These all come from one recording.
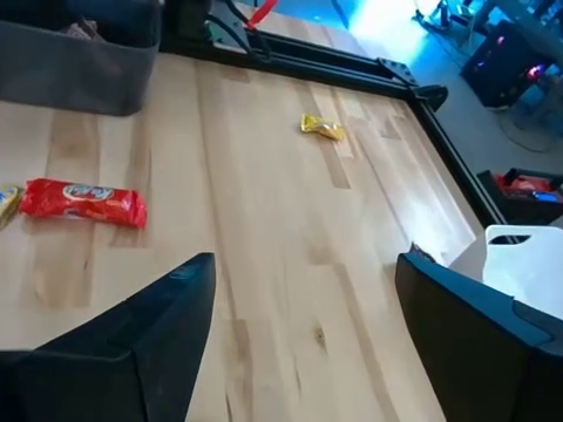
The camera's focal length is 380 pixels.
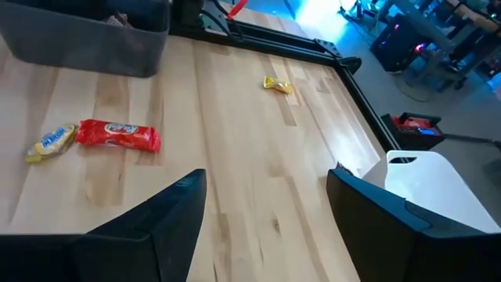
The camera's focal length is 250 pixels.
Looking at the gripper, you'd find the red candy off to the left in this shot.
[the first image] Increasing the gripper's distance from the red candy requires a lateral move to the right.
